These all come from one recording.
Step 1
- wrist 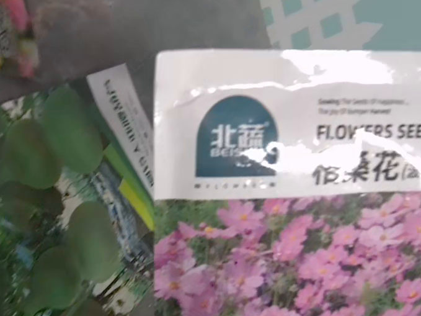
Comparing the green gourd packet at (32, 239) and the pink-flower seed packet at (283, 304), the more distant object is the green gourd packet.
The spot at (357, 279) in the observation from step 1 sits 15 cm from the camera.
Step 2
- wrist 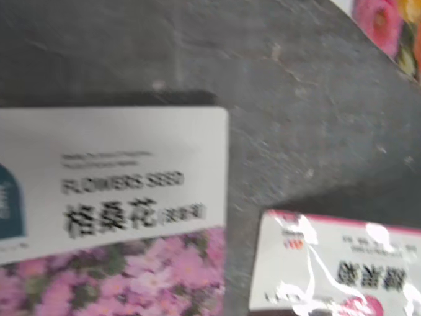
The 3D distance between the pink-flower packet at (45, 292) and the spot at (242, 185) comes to 9 cm.
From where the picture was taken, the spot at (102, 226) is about 14 cm away.
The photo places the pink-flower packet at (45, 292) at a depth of 13 cm.
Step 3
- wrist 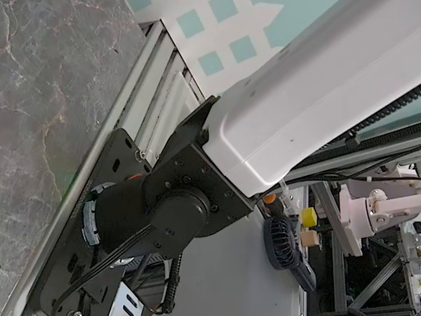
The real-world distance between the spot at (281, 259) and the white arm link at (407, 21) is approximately 56 cm.
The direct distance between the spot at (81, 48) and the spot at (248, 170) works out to 23 cm.
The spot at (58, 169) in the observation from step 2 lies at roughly 13 cm from the camera.
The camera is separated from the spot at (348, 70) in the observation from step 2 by 21 cm.
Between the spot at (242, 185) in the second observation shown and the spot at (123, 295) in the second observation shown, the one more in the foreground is the spot at (123, 295) in the second observation shown.
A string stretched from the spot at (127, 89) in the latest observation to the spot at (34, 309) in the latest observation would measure 26 cm.
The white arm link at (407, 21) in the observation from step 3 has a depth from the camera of 23 cm.
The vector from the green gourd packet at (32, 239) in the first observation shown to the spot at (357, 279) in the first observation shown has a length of 13 cm.
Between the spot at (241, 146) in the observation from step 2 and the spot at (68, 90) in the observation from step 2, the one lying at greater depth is the spot at (241, 146) in the observation from step 2.
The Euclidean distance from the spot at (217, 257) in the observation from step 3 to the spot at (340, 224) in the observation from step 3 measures 81 cm.
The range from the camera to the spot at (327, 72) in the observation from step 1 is 13 cm.
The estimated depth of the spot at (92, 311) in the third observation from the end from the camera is 19 cm.
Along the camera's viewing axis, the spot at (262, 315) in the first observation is 14 cm out.
